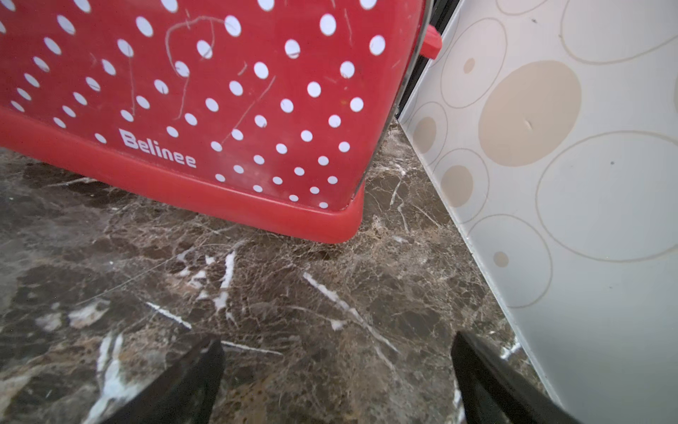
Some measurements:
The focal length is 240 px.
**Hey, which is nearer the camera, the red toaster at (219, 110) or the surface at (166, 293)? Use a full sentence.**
Of the surface at (166, 293) and the red toaster at (219, 110), the one nearer the lens is the red toaster at (219, 110).

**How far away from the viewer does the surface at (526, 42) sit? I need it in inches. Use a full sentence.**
The camera sees the surface at (526, 42) at a depth of 10.2in.

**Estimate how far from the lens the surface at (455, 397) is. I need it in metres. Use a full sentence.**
Along the camera's viewing axis, the surface at (455, 397) is 0.166m out.

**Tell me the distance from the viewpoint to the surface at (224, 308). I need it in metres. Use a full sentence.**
From the lens, the surface at (224, 308) is about 0.154m away.

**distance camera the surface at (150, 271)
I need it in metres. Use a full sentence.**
The surface at (150, 271) has a depth from the camera of 0.153m.

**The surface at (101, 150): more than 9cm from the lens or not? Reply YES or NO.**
YES

